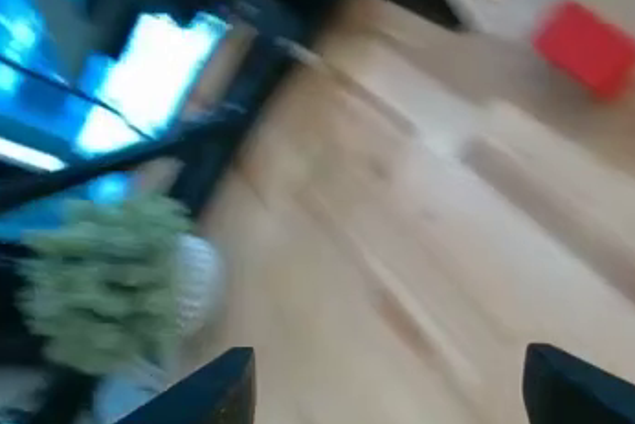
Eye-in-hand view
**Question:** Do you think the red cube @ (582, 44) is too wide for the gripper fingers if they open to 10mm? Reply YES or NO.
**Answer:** YES

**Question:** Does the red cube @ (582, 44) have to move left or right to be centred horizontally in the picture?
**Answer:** left

